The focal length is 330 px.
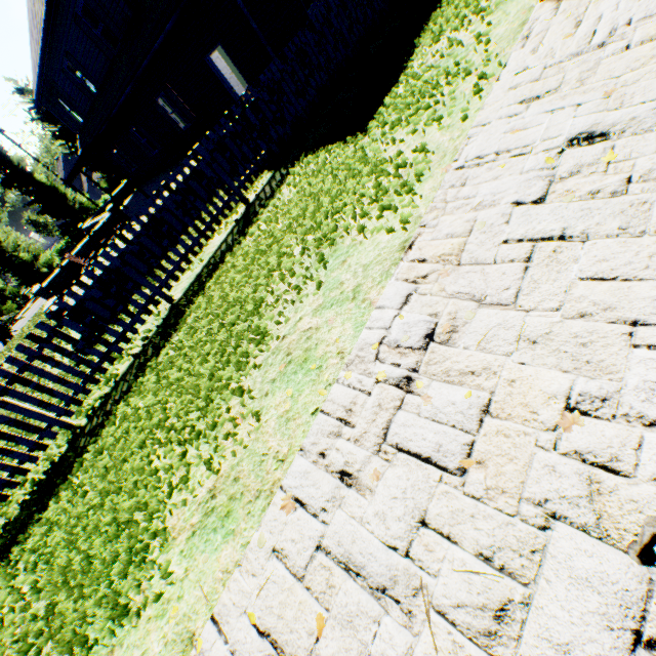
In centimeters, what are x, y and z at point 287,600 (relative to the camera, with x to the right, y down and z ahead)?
(-25, 166, 200)

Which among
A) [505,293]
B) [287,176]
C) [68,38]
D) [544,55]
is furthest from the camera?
[68,38]

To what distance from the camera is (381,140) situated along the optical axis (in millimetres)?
4883

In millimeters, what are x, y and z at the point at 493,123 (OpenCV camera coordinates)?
(1767, -2183, 3502)

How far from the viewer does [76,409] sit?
5.93 m

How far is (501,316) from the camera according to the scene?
7.30 feet

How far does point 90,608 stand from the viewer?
115 inches

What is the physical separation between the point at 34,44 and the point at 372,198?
2538 centimetres

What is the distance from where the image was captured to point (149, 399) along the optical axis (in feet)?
14.9

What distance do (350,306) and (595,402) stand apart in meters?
1.98

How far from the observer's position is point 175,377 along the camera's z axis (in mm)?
4434

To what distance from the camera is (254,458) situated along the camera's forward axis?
113 inches

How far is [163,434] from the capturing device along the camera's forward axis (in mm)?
3857

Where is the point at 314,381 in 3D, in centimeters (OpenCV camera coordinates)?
(-13, 49, 298)

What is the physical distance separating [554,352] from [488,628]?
4.64 feet

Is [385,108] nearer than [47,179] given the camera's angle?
Yes

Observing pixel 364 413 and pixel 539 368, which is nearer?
pixel 539 368

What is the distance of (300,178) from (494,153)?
3.51m

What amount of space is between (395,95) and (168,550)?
6.95 metres

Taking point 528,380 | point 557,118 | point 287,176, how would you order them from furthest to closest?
point 287,176
point 557,118
point 528,380

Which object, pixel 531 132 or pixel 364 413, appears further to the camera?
pixel 531 132

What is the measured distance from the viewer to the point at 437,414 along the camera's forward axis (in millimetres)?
2104

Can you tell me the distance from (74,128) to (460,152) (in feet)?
93.9
